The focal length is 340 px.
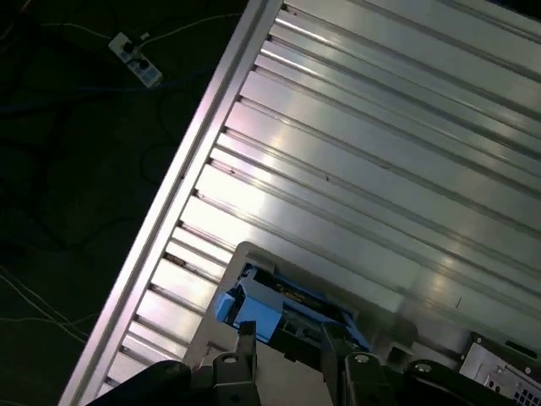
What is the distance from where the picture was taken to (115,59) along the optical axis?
49.14 inches

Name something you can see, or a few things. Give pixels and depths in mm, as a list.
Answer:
- power strip (136,60): 1228 mm

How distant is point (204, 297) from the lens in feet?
1.247

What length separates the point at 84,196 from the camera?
4.093 ft

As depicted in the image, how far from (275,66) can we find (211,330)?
1.007 ft

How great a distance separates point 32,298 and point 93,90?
2.648ft

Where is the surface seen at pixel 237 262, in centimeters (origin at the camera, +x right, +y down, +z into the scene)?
(-3.5, 6.0, 37.1)

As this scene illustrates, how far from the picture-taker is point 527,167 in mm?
365

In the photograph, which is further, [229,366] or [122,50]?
[122,50]

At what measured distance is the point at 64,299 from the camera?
124.6cm

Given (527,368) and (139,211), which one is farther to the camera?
(139,211)

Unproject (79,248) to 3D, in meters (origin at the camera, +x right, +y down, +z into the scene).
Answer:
(-0.712, 0.151, 1.246)

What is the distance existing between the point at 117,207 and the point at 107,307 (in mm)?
943

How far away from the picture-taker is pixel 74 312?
4.079 feet

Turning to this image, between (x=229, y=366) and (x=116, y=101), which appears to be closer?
(x=229, y=366)

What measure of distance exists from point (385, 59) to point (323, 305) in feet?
0.920

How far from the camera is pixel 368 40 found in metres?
0.380

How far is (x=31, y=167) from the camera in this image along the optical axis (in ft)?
4.124
